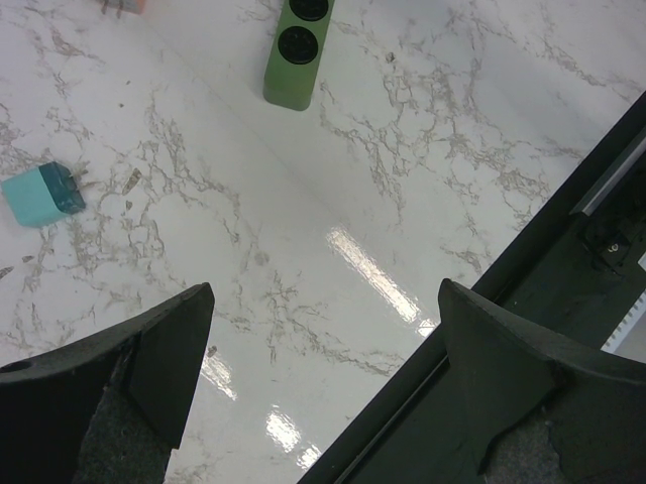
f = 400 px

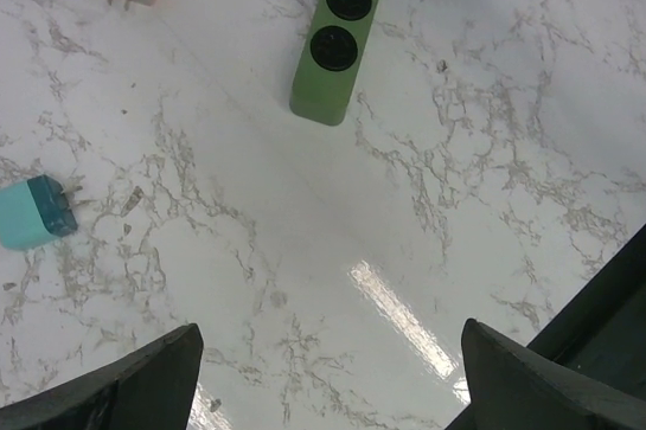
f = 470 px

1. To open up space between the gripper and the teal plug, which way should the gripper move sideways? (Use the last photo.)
right
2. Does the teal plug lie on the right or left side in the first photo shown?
left
